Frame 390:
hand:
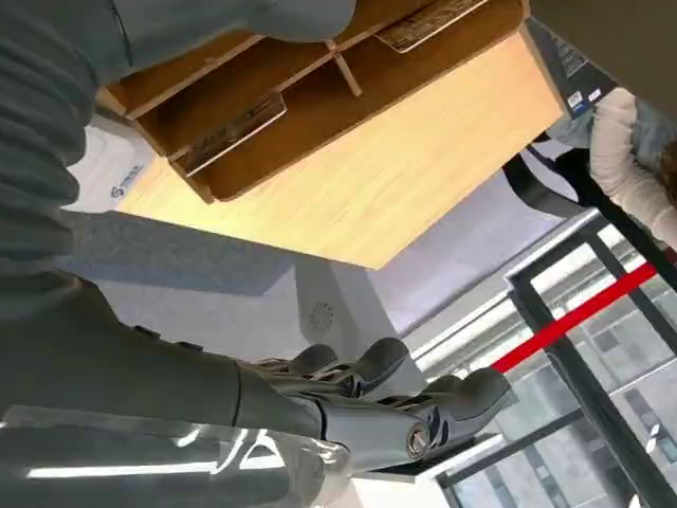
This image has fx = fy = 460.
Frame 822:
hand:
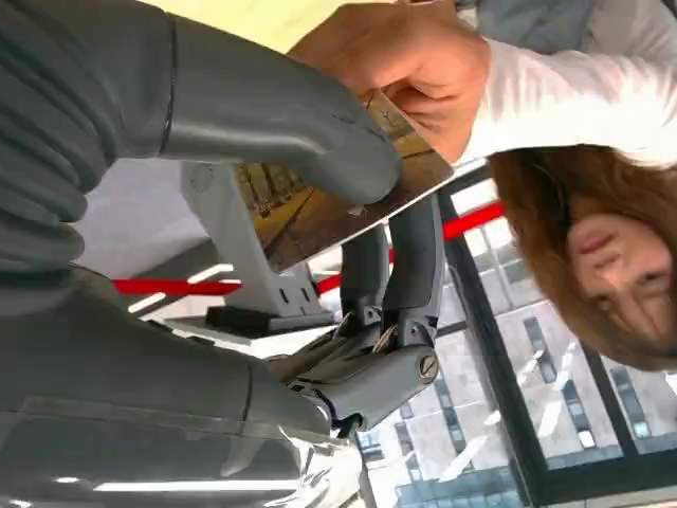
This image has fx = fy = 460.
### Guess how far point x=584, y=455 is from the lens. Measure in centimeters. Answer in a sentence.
Point x=584, y=455 lies at roughly 246.7 cm from the camera.

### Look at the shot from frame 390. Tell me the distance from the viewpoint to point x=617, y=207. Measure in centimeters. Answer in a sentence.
Relative to the camera, point x=617, y=207 sits at a depth of 93.0 cm.

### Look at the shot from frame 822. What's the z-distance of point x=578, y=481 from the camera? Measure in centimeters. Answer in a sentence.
Relative to the camera, point x=578, y=481 sits at a depth of 246.8 cm.

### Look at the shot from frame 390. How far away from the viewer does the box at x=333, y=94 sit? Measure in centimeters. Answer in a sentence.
From the lens, the box at x=333, y=94 is about 25.3 cm away.

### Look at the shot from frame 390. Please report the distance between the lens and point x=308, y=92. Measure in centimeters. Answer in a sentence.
Seen from the camera, point x=308, y=92 lies at a depth of 25.9 cm.

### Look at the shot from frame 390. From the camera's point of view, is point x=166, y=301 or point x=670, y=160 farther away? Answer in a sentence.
Between point x=670, y=160 and point x=166, y=301, the greater distance from the camera belongs to point x=166, y=301.

